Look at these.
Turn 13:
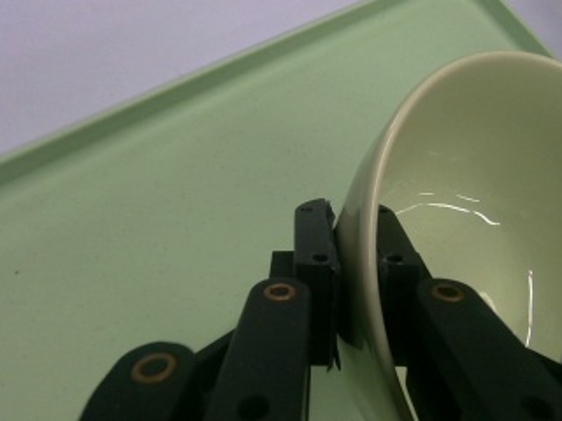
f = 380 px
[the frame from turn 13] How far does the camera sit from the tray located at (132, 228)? 151 mm.
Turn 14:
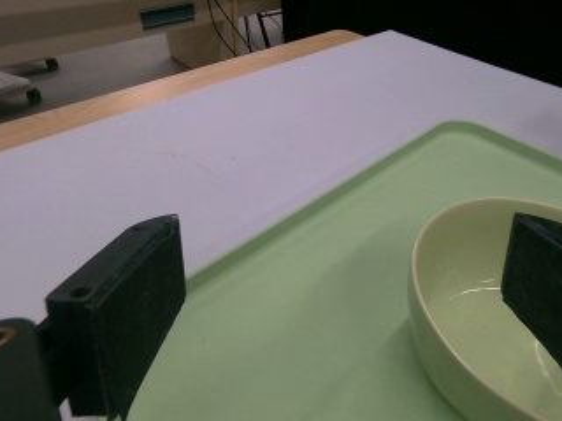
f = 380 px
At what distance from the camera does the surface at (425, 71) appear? 490 mm.
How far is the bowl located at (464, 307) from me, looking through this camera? 218 mm.
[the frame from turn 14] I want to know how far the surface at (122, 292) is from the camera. 69 mm.
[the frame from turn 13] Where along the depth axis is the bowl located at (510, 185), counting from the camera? 143 mm.
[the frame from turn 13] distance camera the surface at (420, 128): 114 mm.
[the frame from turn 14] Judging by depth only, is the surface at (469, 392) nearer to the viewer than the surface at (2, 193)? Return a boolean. True
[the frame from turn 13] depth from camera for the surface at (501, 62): 98 mm.
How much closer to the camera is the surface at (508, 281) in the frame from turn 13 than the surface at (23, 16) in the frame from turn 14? 932 mm.
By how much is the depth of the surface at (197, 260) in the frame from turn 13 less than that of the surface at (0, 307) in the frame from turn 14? 72 mm.
